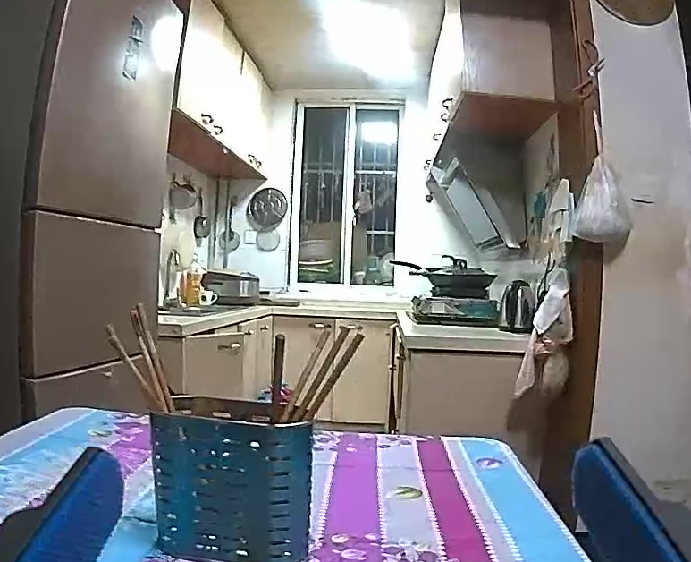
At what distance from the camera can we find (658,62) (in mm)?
1518

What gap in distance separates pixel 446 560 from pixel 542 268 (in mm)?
1809

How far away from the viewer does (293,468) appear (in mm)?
440

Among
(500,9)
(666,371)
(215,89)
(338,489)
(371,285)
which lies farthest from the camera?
(371,285)

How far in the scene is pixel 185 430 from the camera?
436mm

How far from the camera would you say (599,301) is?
152.5cm

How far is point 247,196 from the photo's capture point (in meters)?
3.798

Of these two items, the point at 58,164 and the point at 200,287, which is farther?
the point at 200,287

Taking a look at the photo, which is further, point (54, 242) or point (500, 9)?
point (500, 9)

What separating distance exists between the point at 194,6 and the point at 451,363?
1866 millimetres

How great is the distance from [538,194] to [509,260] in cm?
47.6

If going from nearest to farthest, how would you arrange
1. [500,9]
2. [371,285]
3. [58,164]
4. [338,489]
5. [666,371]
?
[338,489], [58,164], [666,371], [500,9], [371,285]

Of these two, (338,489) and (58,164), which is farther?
(58,164)

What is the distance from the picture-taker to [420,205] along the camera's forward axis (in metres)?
3.792

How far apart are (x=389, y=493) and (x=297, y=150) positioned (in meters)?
3.504

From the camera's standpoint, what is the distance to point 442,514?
56.7 cm

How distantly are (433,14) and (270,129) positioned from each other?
5.266ft

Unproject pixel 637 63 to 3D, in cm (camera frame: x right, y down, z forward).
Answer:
(95.8, -72.5, 152.2)

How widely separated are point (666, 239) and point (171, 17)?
5.426 feet

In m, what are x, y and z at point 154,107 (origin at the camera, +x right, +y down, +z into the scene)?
(-0.536, -0.489, 1.426)

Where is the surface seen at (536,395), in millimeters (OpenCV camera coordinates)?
(671, 399, 1816)

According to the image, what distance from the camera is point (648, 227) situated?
1519 mm

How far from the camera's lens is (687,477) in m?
1.505
